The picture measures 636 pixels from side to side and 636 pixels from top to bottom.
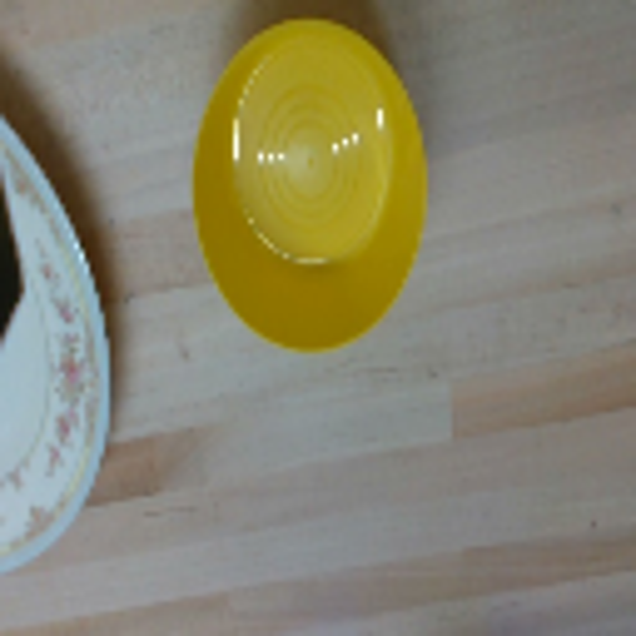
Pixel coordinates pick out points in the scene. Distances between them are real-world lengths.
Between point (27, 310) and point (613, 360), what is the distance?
34.8cm

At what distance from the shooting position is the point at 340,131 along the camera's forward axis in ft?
1.04

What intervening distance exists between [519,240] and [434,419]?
0.321ft

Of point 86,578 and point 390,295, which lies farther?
point 86,578

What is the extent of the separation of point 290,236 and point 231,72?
7.4 centimetres

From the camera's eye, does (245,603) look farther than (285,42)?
Yes

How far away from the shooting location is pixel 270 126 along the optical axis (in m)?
0.32

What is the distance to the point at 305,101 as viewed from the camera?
0.31 meters

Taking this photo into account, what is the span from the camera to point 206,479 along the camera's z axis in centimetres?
40.2

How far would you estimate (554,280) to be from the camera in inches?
13.82

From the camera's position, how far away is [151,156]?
327 mm

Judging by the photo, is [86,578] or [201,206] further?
[86,578]

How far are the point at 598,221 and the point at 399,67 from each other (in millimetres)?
129

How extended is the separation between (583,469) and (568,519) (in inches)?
1.20

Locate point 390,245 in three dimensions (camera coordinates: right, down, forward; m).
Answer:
(0.037, -0.028, 0.321)

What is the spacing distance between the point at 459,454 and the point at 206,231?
19.5cm

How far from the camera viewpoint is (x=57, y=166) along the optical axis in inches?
13.01

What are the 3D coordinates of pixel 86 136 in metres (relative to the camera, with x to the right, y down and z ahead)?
(-0.122, -0.071, 0.324)

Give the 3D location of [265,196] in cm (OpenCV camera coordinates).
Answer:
(-2.9, -4.8, 33.0)

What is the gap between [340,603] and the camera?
0.44 meters

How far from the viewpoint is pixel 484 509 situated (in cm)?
40.7
